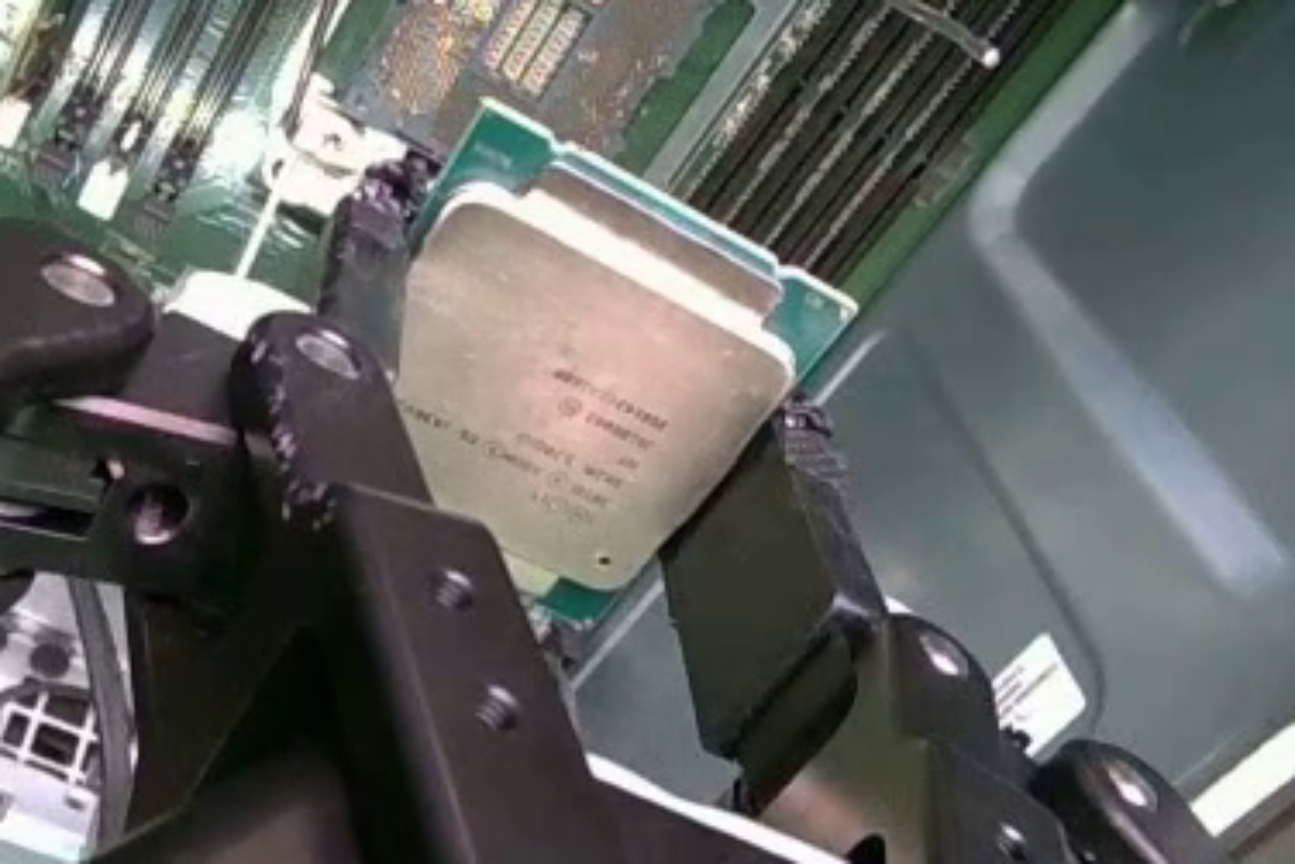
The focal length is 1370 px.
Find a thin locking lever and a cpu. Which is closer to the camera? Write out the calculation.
Thin locking lever: pixel (907, 5), depth ≈ 25.1 cm
Cpu: pixel (583, 414), depth ≈ 14.8 cm
Comparison: 14.8 < 25.1
Closer to the camera: cpu
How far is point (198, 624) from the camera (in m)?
0.110
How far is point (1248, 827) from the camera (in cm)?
15.6
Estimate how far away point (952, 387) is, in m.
0.253
